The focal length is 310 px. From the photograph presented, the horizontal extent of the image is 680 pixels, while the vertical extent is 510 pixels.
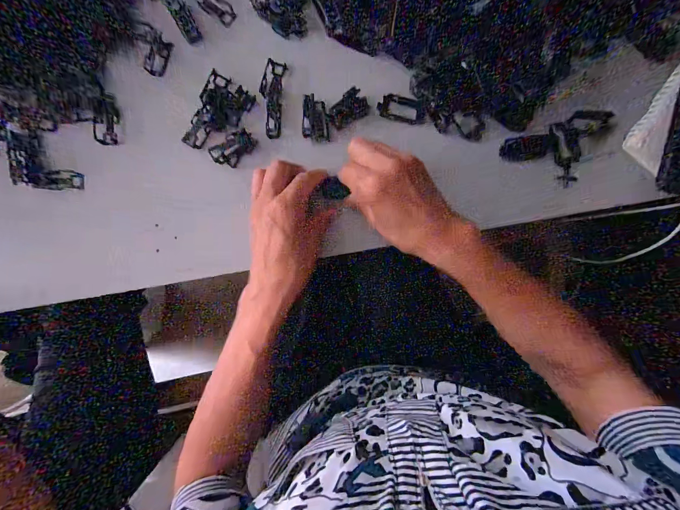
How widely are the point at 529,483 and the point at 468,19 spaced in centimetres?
37.6

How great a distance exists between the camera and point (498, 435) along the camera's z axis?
216 millimetres

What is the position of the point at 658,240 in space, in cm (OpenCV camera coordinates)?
(34.7, -1.6, 33.3)

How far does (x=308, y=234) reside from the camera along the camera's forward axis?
278 mm

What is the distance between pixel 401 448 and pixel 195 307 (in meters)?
0.562

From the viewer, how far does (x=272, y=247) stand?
268mm

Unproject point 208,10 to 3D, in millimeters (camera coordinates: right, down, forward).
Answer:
(-140, -261, 328)

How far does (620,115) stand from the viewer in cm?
32.5

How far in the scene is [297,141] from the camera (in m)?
0.324

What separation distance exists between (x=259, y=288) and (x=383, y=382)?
20.0 centimetres

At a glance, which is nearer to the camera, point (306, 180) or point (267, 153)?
point (306, 180)

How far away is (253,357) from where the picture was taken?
0.915 ft

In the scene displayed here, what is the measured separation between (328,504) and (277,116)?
0.340m

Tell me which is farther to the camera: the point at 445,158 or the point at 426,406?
the point at 445,158

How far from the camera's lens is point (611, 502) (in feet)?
0.543

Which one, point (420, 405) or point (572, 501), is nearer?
point (572, 501)

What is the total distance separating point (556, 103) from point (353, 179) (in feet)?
0.779

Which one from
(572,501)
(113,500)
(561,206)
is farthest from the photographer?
(113,500)

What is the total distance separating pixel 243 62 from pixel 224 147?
3.74 inches

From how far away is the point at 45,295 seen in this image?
746 mm

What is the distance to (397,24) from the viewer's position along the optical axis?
0.308 m

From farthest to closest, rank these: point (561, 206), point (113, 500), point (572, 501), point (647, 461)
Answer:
1. point (113, 500)
2. point (561, 206)
3. point (647, 461)
4. point (572, 501)

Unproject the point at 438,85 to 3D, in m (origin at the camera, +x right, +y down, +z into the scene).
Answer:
(0.102, -0.176, 0.317)
